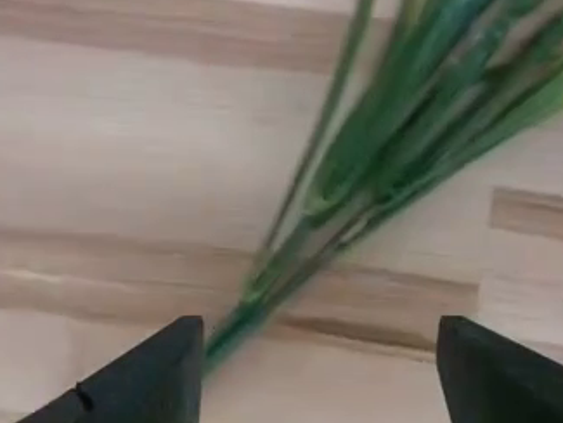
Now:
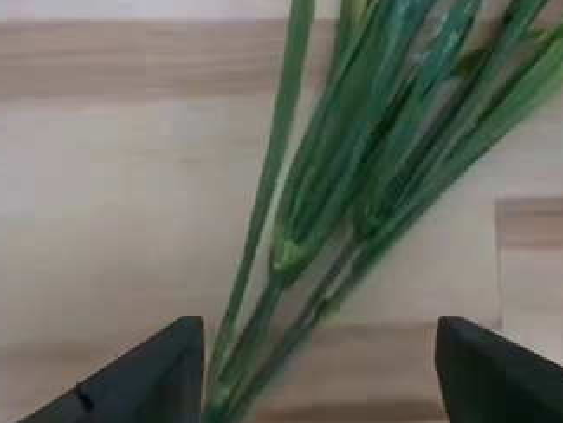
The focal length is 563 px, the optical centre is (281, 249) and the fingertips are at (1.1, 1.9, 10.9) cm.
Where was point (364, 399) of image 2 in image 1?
[361, 322]
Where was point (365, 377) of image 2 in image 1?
[364, 306]
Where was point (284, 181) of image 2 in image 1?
[327, 146]
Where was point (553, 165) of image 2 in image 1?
[549, 168]
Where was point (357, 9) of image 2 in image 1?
[413, 15]
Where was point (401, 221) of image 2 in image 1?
[411, 193]
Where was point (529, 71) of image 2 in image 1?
[542, 88]
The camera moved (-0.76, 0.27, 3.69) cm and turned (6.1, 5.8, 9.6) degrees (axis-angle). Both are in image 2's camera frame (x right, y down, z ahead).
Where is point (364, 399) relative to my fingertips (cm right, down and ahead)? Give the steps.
Match in image 1: (361, 322)
Lens distortion: small
Corrected for the turn = (361, 322) rotated by (-6.1, -5.8, -9.6) degrees = (321, 373)
Disparity in x = 321 − 364 = -43 px
Pixels from centre = 321 − 281 = 40 px
Depth = (focal length × move right − pixels from centre × move ahead) / disparity = (563 × (-0.76) − 40 × 3.69) / (-43) = (-427.88 − 147.6) / (-43) = -575.48 / (-43) = 13.4 cm
Right of the camera = (x − centre x) × depth / focal length = (364 − 281) × 13.4 / 563 = 2.0 cm
Down from the camera = (y − centre y) × depth / focal length = (399 − 249) × 13.4 / 563 = 3.6 cm
Offset = (right, down, depth) − fingertips = (2.0, 3.6, 13.4) − (1.1, 1.9, 10.9) = (0.9, 1.7, 2.5) cm
Between the fingers? no
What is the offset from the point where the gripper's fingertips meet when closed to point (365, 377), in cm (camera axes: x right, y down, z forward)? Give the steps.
Match in image 1: (364, 306)
Lens distortion: small
Corrected for the turn = (364, 306) rotated by (-6.1, -5.8, -9.6) degrees = (321, 356)
Disparity in x = 321 − 365 = -44 px
Pixels from centre = 321 − 281 = 40 px
Depth = (focal length × move right − pixels from centre × move ahead) / disparity = (563 × (-0.76) − 40 × 3.69) / (-44) = (-427.88 − 147.6) / (-44) = -575.48 / (-44) = 13.1 cm
Right of the camera = (x − centre x) × depth / focal length = (365 − 281) × 13.1 / 563 = 2.0 cm
Down from the camera = (y − centre y) × depth / focal length = (377 − 249) × 13.1 / 563 = 3.0 cm
Offset = (right, down, depth) − fingertips = (2.0, 3.0, 13.1) − (1.1, 1.9, 10.9) = (0.9, 1.1, 2.2) cm
Between the fingers? no
